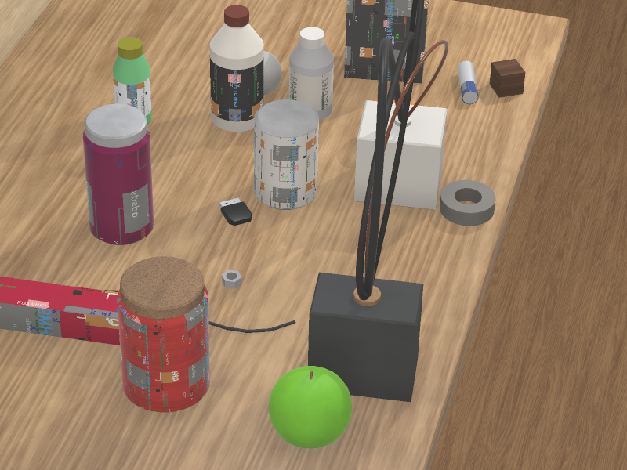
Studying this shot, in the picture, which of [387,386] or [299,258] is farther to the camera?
[299,258]

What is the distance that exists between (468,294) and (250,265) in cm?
24.4

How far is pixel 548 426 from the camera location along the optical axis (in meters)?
2.895

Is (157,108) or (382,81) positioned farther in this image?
(157,108)

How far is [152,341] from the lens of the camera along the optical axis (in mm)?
1711

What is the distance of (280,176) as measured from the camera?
79.20 inches

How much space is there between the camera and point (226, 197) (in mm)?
2062

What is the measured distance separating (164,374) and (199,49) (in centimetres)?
69.2

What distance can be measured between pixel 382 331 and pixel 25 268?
0.446 m

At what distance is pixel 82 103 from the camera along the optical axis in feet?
7.254

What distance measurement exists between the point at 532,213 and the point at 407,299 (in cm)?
162.6

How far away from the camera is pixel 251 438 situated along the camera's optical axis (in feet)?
5.745

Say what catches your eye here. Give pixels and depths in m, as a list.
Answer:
- nut (231, 279): 1.944 m
- plug (235, 211): 2.027 m

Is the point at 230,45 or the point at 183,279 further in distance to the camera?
the point at 230,45

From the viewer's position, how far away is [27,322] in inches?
73.15

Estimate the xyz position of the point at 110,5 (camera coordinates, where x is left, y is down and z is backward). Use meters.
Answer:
(0.277, -0.312, -2.397)

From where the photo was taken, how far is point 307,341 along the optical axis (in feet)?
6.122

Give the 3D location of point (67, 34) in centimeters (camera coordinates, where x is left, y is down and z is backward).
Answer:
(32.7, -26.7, -233.8)
